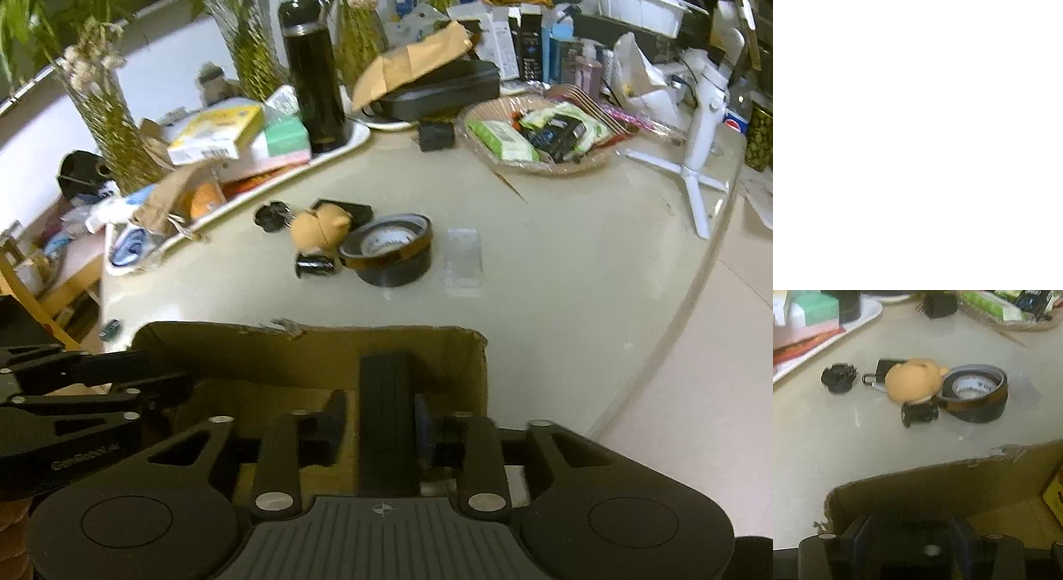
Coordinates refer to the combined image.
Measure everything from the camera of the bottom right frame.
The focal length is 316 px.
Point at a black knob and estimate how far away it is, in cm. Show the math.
Location: (839, 377)
Opposite edges: (826, 388), (853, 365)
Size in pixels = √((853 − 826)² + (388 − 365)²) = 35 px
Actual size ≈ 4.1 cm
Depth = focal length × actual size / size in pixels = 316 × 4.1 / 35 = 37.0 cm
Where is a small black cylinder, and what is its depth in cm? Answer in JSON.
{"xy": [919, 414], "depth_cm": 30.9}
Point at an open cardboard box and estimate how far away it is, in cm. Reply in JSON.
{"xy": [958, 464], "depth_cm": 19.2}
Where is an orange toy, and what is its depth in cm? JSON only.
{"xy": [913, 379], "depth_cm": 29.3}
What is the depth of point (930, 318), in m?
0.49
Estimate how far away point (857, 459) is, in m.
0.29
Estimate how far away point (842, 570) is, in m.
0.10
